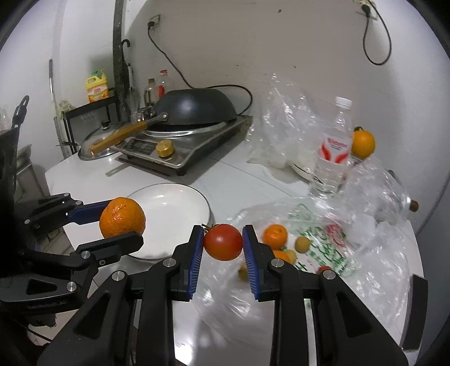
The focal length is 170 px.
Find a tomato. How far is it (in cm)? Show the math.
Position in the image: (223, 241)
Edge pixels: (223, 223), (223, 261)
Size in the image = 261 − 223 = 38 px
Real size ≈ 2.6 cm
Distance = focal length × real size / size in the image = 170 × 2.6 / 38 = 11.6 cm
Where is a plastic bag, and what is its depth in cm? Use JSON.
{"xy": [351, 267], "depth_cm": 19.0}
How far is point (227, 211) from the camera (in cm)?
32.7
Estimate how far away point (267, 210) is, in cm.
27.3
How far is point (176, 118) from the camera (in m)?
0.463
